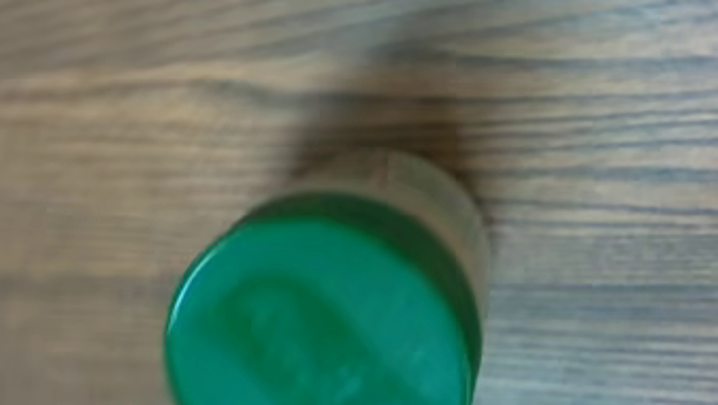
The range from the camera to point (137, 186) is 0.23 metres.
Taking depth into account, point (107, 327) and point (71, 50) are 0.10 metres apart.
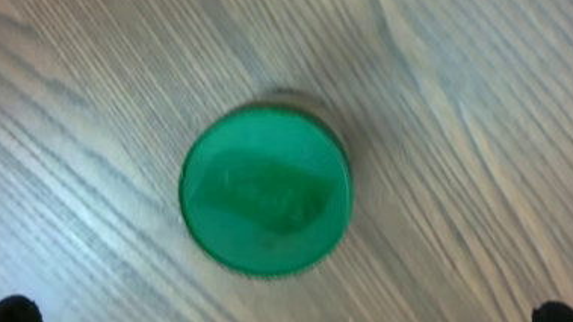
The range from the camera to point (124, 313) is 0.29 metres.
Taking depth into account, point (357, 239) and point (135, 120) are 0.14 metres apart.
